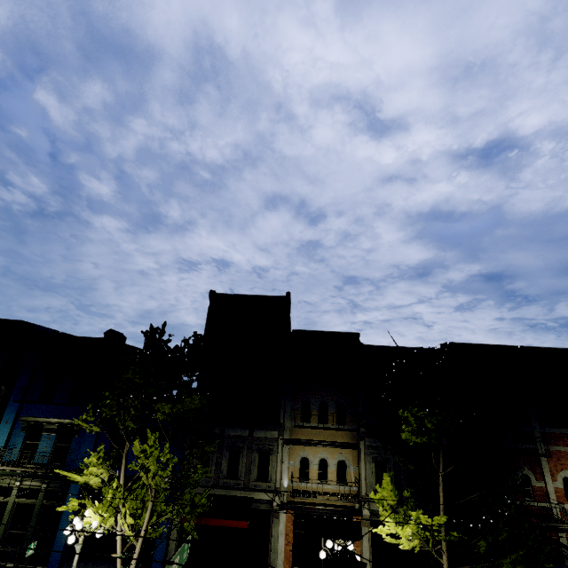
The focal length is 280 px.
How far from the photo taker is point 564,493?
14.2 m

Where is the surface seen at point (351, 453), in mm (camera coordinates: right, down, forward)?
(3596, 9121, 15242)

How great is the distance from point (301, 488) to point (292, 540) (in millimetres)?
2113

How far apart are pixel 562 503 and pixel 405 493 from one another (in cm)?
789

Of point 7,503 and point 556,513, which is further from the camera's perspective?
point 7,503

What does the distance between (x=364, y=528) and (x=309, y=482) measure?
10.4 ft

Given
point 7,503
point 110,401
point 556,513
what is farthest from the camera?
point 7,503

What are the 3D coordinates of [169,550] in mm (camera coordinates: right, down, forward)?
(-5559, 13000, 13844)

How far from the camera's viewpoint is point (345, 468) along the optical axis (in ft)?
49.7

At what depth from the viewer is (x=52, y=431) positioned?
15.9m

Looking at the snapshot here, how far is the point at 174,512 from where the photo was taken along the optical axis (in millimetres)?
12172

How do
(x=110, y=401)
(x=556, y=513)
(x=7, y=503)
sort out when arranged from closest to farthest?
(x=110, y=401), (x=556, y=513), (x=7, y=503)

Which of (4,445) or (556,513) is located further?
(4,445)

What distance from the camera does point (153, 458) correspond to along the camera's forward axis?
11.2 metres

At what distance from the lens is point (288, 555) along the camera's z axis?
13492 mm

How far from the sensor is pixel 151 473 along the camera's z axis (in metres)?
11.5

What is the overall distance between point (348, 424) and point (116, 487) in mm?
12577

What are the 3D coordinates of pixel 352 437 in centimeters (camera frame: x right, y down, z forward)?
(376, 838, 1554)

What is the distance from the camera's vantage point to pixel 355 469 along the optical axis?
49.1ft

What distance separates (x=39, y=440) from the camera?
52.3 feet

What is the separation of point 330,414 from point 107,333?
13.9m

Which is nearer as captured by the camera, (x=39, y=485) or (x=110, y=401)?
(x=110, y=401)

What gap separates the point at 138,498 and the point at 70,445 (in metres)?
6.04
